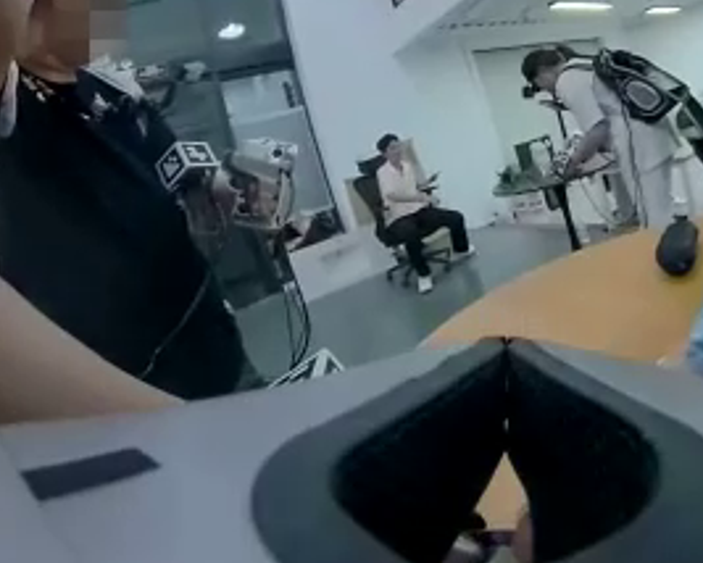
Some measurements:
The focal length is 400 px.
<question>Give me the range from the camera to point x=259, y=6. Measure in metres. A rough figure will do. Format: JSON</question>
<answer>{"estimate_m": 4.1}</answer>
<question>Give me the range from the camera to point x=390, y=127. Measure in metres. A rough figure will do. Format: JSON</question>
<answer>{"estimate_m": 4.4}</answer>
<question>Give me the range from the camera to point x=454, y=282. Measure in metres. A rough figure will do. Format: JSON</question>
<answer>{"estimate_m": 3.2}</answer>
<question>Give me the range from the camera to point x=240, y=114. Measure in metres. A rough figure will do. Format: JSON</question>
<answer>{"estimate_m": 4.3}</answer>
<question>Give me the range from the camera to point x=417, y=301. Measure in metres. A rough figure will do. Format: JSON</question>
<answer>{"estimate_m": 3.1}</answer>
<question>Give me the range from the camera to point x=559, y=174. Measure in metres. A rough figure will do. Format: JSON</question>
<answer>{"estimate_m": 1.8}</answer>
<question>What depth does the camera see point x=261, y=269 at? Measure in metres. A rough figure will do. Format: JSON</question>
<answer>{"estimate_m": 4.7}</answer>
<question>Give the 3D distance separating point x=454, y=282 and point x=559, y=174. Measure in metres. A rough figure will do. Format: JSON</question>
<answer>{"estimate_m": 1.5}</answer>
